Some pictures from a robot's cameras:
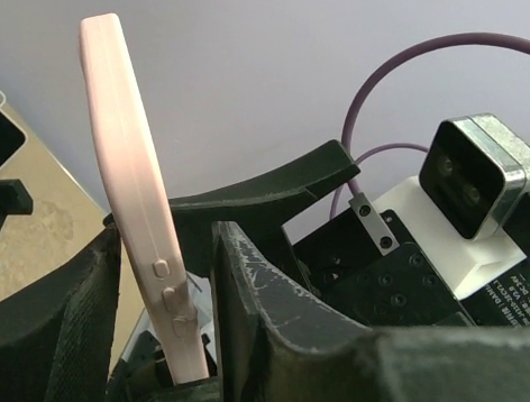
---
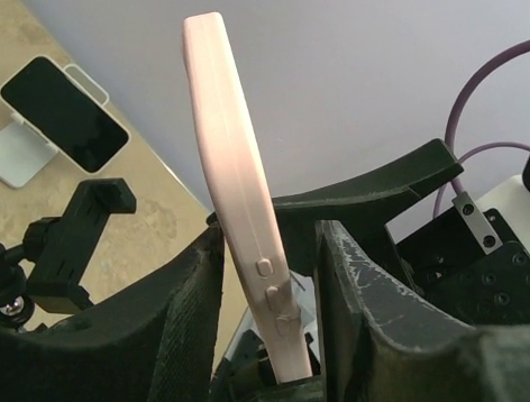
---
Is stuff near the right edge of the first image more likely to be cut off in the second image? Yes
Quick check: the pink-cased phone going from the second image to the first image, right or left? Left
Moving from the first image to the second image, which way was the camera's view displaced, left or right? Left
